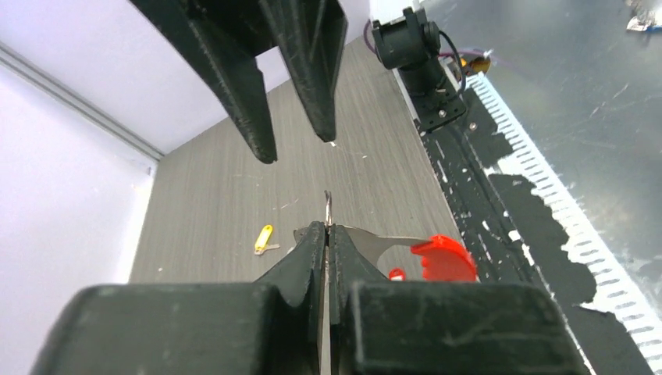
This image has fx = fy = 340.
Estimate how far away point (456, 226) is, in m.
0.436
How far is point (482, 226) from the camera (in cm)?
41.7
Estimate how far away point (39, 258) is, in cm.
65.9
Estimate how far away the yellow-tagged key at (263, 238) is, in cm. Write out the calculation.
Physical size ~ 5.3 cm
Opposite edges: (256, 252), (270, 225)
Apparent size = sqrt((270 - 256)**2 + (252 - 225)**2) = 30 px
Distance = focal length * physical size / apparent size = 340 * 5.3 / 30 = 60.1 cm
